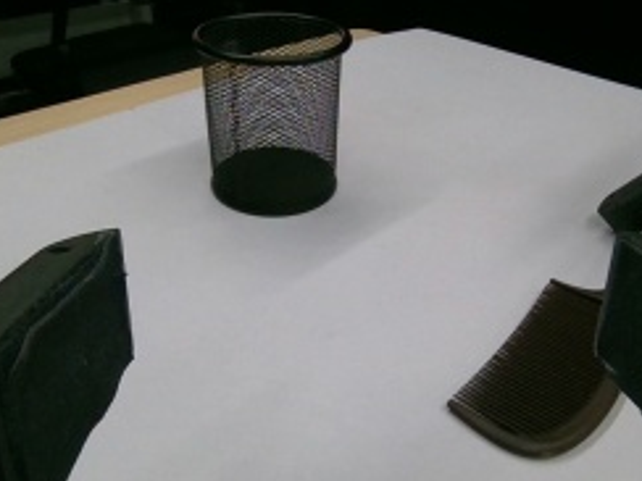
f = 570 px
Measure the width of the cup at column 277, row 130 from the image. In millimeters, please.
75mm.
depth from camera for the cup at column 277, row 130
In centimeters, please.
32.1cm.
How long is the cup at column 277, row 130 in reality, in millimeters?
126mm.
